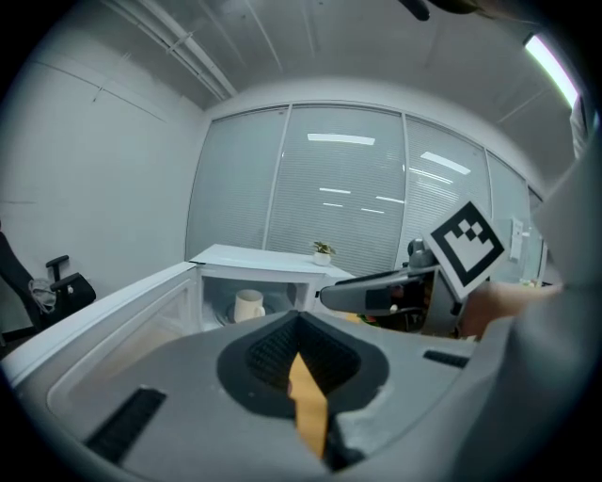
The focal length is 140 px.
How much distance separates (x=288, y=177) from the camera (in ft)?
3.82

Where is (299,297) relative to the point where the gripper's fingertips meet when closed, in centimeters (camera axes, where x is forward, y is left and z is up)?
(32.7, 1.0, -12.8)

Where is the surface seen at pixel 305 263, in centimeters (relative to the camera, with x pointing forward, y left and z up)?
(47.4, -1.7, -7.6)

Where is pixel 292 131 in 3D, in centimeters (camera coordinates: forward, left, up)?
(115.2, 7.8, 104.0)

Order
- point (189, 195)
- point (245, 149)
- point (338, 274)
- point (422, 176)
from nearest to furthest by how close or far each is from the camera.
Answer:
1. point (338, 274)
2. point (422, 176)
3. point (245, 149)
4. point (189, 195)

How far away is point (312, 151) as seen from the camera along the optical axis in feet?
3.67

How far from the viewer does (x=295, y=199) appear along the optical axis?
115.5 cm

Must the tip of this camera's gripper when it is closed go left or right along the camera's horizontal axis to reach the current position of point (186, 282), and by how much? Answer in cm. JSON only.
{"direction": "left", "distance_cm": 23.0}

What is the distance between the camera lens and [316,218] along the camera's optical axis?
112.3 cm

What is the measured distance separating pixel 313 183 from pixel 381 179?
55.5cm

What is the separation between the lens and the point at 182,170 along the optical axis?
129.1cm

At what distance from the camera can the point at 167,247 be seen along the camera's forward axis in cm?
128.1

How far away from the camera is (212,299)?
1.515 ft

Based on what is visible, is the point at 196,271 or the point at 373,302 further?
the point at 196,271

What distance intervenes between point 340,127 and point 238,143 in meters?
1.05

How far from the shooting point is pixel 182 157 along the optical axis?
125.8 cm

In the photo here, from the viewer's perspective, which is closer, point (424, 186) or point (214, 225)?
point (424, 186)

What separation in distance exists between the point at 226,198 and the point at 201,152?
0.82 meters

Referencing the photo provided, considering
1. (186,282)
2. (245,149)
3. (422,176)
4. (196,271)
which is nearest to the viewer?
(186,282)

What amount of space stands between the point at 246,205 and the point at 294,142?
2.411ft

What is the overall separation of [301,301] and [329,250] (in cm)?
18.5

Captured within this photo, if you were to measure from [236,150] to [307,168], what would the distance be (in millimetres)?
822

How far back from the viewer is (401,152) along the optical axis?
94.7 cm

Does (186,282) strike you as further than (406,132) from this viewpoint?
No

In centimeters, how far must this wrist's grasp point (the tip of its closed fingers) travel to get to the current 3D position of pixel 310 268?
30.4

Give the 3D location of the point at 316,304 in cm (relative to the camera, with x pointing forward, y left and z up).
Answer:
(39.9, -4.8, -19.0)

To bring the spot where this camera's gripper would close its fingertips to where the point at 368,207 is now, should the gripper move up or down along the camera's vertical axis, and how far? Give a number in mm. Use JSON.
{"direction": "up", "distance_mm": 312}
